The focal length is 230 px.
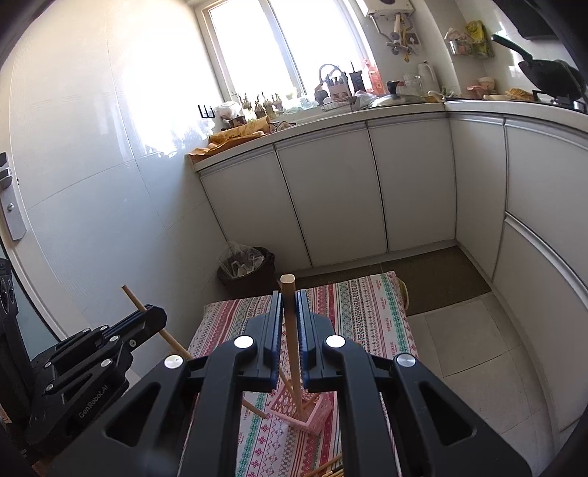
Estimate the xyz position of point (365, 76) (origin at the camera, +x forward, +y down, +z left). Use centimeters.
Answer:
(109.3, -105.6, -47.8)

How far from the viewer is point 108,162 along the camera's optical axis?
0.499 meters

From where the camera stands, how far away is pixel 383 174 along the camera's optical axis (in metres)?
0.880

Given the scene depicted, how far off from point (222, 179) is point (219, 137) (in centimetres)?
32.5

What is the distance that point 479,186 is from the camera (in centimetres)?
63.4

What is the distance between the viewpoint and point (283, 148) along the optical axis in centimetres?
88.6

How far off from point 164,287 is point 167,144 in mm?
586

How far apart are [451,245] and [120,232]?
145.0 cm

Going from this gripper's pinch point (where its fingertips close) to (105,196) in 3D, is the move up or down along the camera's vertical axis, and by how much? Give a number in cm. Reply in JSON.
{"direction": "up", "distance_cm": 17.2}

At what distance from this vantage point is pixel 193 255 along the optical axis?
2.867 feet

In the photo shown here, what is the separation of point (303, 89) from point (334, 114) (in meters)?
0.358

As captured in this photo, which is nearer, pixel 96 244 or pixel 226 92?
pixel 96 244

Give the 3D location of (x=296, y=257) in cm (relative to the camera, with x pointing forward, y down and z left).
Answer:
(114.3, 7.0, -2.9)

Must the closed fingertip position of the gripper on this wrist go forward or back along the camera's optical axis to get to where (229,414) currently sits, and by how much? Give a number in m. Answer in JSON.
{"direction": "back", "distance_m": 0.085}

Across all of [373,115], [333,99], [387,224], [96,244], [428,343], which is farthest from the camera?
[333,99]

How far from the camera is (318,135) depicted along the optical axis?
33.12 inches

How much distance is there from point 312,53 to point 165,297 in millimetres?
1653

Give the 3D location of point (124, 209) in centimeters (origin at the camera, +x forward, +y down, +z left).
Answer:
(56.0, -10.4, 51.5)

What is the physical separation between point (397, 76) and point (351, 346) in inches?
61.99

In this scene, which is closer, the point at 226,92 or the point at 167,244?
the point at 167,244

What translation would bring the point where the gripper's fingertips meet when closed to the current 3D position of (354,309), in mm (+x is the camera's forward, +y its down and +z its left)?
(418, 133, -164)

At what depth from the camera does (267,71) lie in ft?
4.082

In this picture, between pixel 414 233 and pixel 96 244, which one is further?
pixel 414 233

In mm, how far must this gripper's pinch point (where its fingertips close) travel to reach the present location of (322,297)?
511

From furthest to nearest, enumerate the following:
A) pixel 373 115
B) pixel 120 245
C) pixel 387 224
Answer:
pixel 387 224 > pixel 373 115 > pixel 120 245

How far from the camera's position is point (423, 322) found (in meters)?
0.737

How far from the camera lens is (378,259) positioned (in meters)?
1.100
